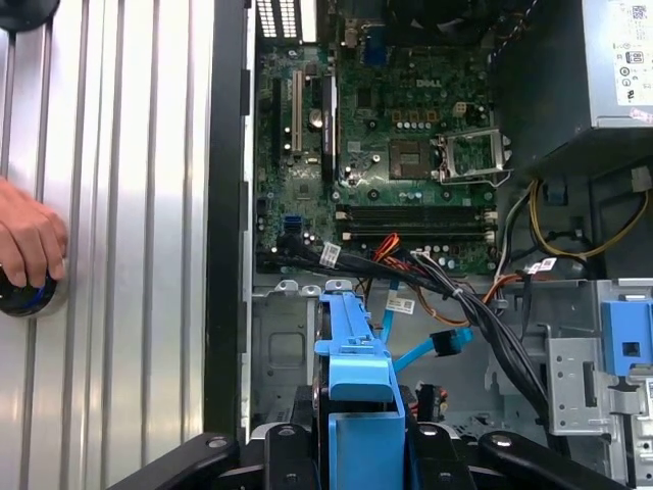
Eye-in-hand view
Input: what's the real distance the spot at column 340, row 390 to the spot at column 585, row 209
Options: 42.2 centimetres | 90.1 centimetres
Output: 42.2 centimetres
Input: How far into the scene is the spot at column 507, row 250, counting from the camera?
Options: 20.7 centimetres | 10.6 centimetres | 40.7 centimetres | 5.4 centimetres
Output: 40.7 centimetres
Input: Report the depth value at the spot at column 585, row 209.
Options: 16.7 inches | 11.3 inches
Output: 16.7 inches
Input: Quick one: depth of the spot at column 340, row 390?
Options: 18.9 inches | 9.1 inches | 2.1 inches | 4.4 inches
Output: 4.4 inches
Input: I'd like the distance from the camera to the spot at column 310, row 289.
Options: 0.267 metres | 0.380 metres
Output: 0.267 metres
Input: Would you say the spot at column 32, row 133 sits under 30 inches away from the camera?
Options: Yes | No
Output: Yes
